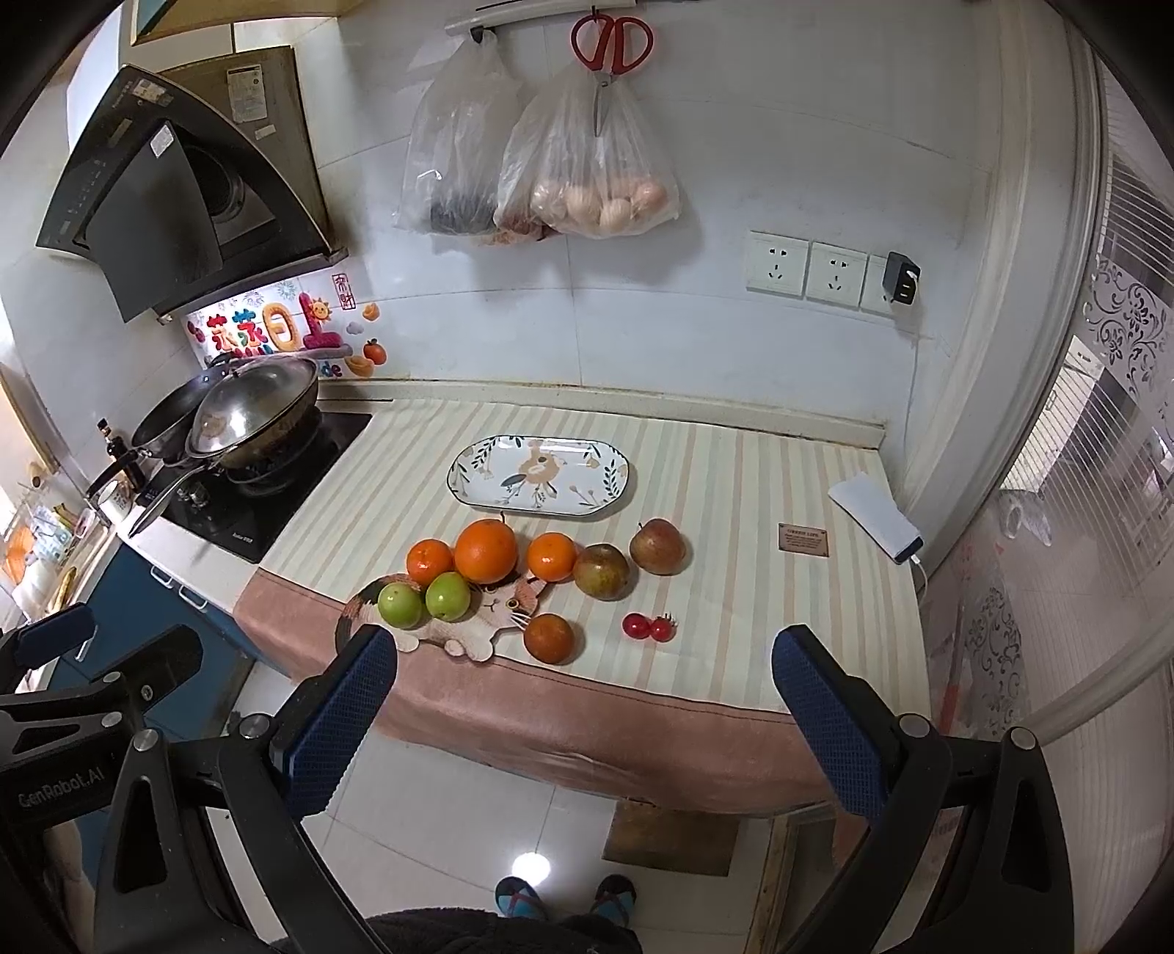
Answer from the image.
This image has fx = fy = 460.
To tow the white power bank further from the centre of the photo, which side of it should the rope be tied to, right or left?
right

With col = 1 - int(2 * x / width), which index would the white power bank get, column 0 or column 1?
column 0

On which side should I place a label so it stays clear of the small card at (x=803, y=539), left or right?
left

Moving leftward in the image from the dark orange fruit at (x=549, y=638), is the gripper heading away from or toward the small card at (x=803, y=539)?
away from

